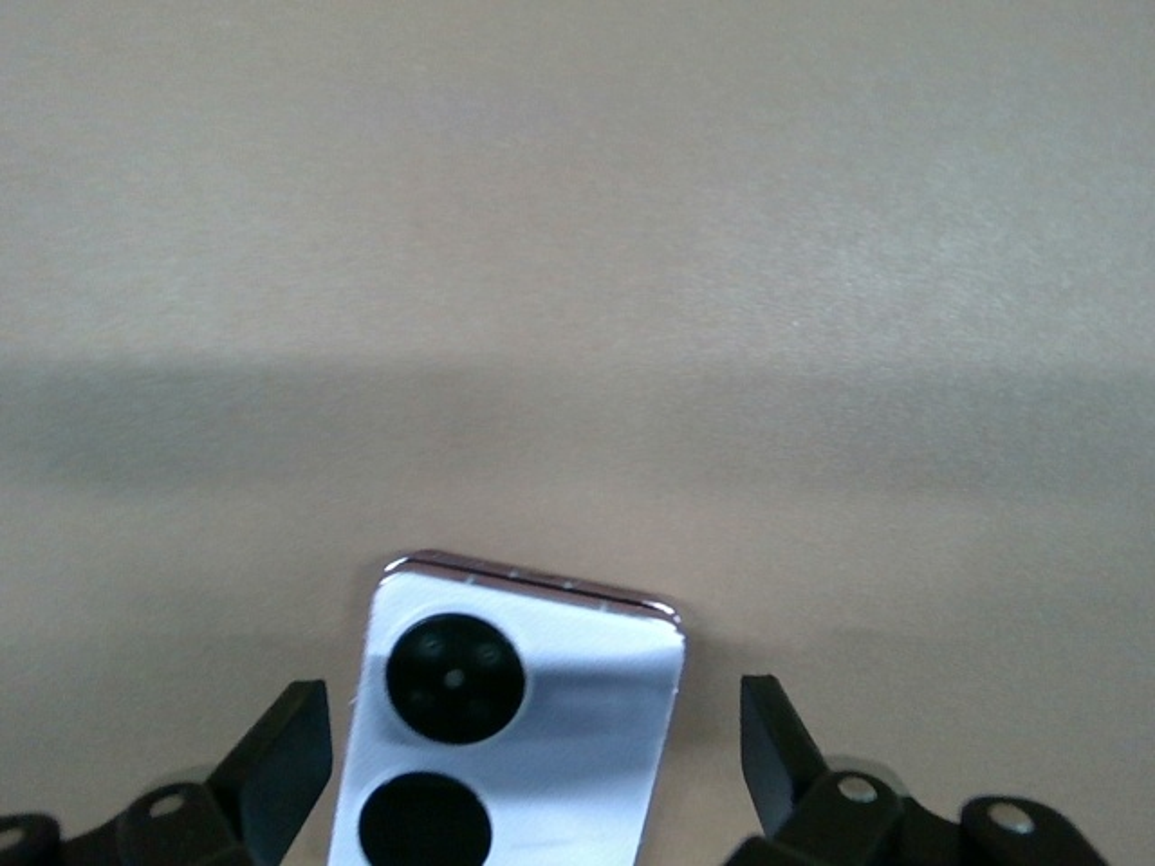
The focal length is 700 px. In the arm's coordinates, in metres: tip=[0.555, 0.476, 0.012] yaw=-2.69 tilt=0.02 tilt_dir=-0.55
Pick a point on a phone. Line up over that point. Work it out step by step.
Phone: pixel (518, 690)
Spot straight below the gripper: (536, 689)
Error right in the picture ~ -0.003 m
Error up in the picture ~ 0.004 m
Picture right, in the arm's axes = (cos(yaw), sin(yaw)) = (cos(-2.69), sin(-2.69)) = (-0.900, -0.436)
Picture up, in the arm's axes = (-sin(yaw), cos(yaw)) = (0.436, -0.900)
Move = error right * picture right + error up * picture up = -0.003 * (-0.900, -0.436) + 0.004 * (0.436, -0.900) = (0.004, -0.002) m
New position = tip + move = (0.555, 0.476) + (0.004, -0.002) = (0.559, 0.474) m
Length of the move = sqrt(0.004**2 + (-0.002)**2) = 0.004 m
Lined up already (within 0.02 m)? 0.004 < 0.02, so yes
